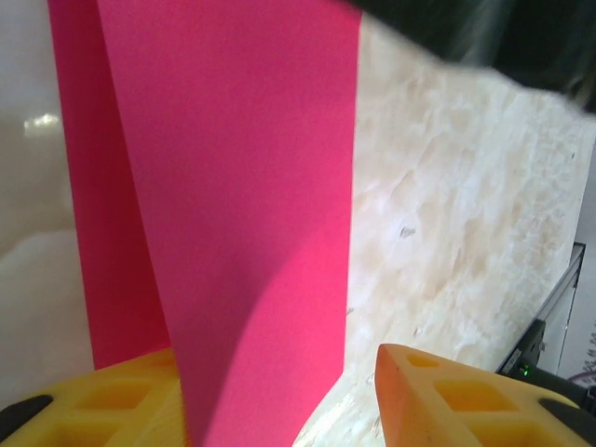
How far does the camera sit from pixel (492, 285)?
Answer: 29.4 cm
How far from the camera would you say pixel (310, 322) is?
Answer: 14.3 cm
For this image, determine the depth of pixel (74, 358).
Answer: 8.8 cm
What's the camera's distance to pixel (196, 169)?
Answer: 9.9 cm
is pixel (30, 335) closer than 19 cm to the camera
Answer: Yep
